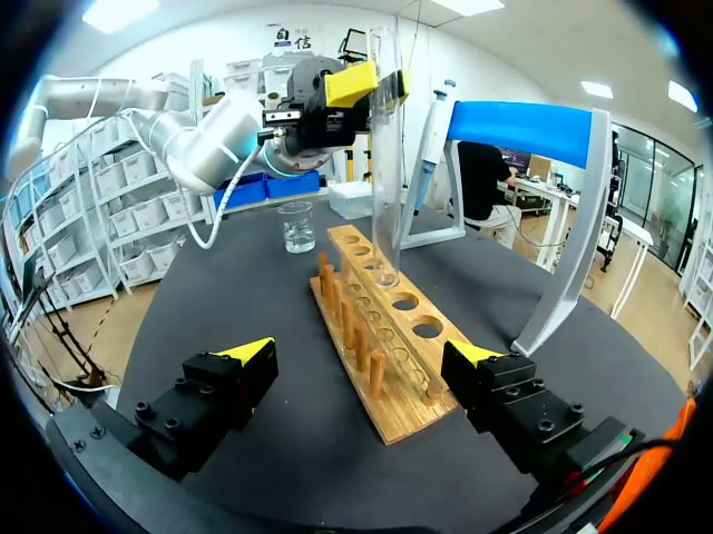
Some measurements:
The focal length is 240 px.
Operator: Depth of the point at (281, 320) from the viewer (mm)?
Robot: 276
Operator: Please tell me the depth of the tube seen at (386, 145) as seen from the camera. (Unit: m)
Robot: 0.138
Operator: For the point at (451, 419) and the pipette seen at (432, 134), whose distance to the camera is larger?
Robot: pipette seen at (432, 134)
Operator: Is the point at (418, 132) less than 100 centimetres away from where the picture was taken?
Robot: No
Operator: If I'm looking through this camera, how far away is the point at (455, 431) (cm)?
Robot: 14.7
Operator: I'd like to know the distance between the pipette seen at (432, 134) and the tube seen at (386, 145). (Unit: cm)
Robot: 21.5
